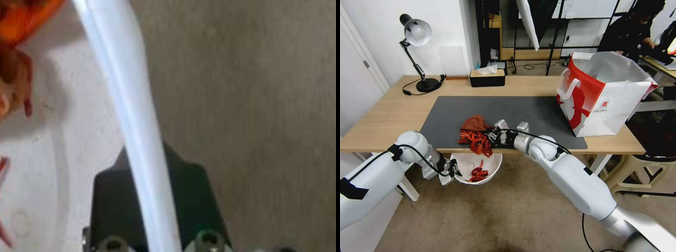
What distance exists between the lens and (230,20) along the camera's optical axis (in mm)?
729

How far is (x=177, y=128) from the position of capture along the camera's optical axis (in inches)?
31.62

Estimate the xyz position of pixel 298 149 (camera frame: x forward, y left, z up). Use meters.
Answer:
(0.746, -0.246, -0.034)

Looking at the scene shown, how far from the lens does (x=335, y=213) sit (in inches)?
29.77

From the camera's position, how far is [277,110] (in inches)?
29.15

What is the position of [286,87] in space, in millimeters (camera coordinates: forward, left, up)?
(727, -219, 54)

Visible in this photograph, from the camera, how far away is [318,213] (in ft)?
2.495

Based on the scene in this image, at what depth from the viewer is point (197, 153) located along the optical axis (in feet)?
2.633

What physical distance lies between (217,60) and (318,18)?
182 mm

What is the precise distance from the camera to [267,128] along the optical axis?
75.3cm

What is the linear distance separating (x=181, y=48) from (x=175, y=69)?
37mm

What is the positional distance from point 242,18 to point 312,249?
366 millimetres

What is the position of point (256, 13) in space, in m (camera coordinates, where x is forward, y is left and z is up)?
(0.713, -0.163, 0.157)

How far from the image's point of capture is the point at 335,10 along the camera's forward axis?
675mm

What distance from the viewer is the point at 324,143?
73.2 centimetres
